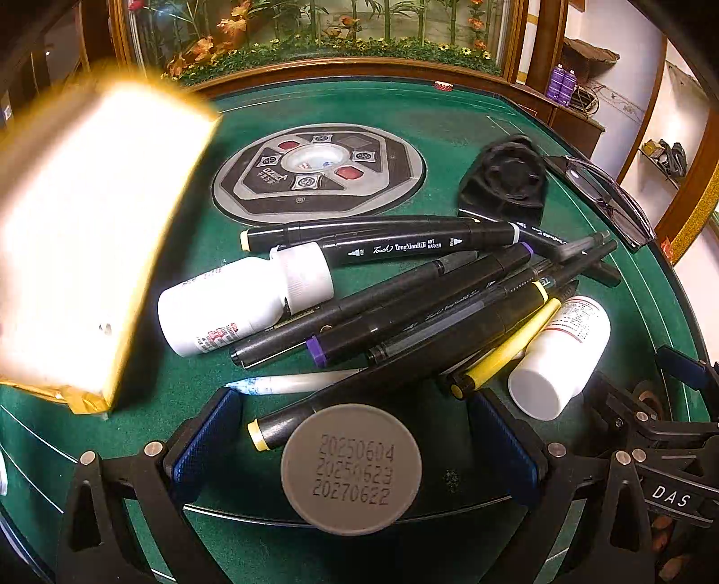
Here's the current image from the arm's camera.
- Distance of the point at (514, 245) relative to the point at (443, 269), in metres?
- 0.053 m
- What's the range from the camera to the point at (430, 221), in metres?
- 0.150 m
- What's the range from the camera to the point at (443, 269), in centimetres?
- 14.1 cm
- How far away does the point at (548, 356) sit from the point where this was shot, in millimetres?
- 90 mm
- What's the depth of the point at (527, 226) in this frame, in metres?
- 0.154 m
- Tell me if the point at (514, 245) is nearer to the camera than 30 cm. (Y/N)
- Y
